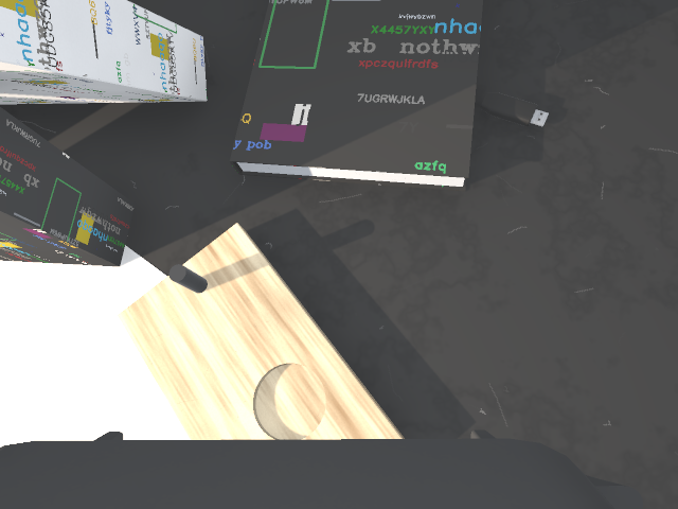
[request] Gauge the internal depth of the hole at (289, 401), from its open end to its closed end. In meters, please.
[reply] 0.004
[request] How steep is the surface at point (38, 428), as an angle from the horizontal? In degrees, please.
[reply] 0
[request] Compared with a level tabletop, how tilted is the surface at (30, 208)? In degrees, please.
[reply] 90
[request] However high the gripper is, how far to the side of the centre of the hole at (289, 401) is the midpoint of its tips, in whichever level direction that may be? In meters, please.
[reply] 0.024
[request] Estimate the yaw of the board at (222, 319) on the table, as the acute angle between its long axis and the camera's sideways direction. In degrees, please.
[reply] 52
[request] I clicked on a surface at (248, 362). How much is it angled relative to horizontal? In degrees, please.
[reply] 0
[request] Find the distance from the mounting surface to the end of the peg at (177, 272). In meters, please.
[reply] 0.023
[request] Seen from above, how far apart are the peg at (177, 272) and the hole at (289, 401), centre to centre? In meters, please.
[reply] 0.074
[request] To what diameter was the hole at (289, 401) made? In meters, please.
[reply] 0.034
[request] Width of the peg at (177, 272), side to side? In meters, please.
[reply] 0.008
